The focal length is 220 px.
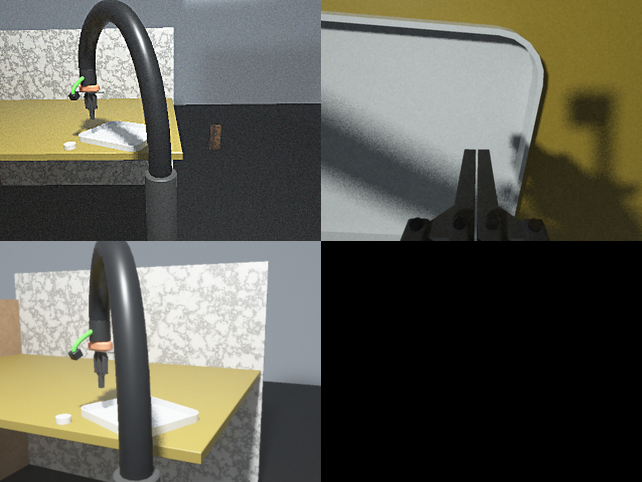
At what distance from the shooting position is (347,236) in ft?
0.89

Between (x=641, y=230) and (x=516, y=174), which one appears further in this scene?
(x=641, y=230)

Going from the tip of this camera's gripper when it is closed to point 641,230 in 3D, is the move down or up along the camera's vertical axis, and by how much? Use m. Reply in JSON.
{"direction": "down", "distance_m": 0.117}

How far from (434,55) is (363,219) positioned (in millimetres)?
216

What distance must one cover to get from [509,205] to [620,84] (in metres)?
0.16

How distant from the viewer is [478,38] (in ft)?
0.56

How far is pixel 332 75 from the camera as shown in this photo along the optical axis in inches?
7.21

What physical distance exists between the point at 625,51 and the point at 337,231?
362 mm

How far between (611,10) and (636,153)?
0.14 meters

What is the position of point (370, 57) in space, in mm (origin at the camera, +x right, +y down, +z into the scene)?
(-87, -49, 176)

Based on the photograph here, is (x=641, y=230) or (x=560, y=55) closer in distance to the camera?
(x=560, y=55)

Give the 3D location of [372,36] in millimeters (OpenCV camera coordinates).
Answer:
(-82, -63, 169)

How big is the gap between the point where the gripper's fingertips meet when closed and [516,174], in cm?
10.7

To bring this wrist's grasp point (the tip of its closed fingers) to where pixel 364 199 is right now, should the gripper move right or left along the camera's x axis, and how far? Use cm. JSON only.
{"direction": "left", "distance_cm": 12.8}

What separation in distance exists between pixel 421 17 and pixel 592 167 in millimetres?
215

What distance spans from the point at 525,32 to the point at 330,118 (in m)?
0.18

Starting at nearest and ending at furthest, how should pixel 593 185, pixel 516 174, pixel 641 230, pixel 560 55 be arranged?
1. pixel 560 55
2. pixel 516 174
3. pixel 593 185
4. pixel 641 230

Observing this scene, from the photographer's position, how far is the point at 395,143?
0.704 feet

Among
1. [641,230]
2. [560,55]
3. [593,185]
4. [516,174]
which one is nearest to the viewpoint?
[560,55]

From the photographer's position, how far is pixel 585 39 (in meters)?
0.17

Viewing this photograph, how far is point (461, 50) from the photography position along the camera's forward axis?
17.4 cm

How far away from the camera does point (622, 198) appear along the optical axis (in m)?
0.26

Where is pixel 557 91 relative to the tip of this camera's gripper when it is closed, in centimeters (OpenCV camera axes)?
(6.8, -4.7, 6.9)

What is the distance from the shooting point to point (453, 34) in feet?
0.55

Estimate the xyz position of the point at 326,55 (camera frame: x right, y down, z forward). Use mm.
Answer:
(-122, -51, 175)

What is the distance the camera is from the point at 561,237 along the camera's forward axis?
0.29 meters
